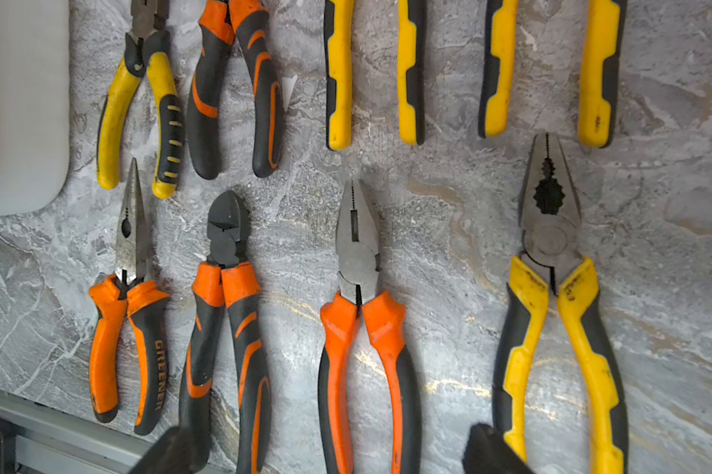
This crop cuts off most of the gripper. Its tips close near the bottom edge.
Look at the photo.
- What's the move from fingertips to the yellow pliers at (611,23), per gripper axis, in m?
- 0.111 m right; 0.081 m up; 0.118 m forward
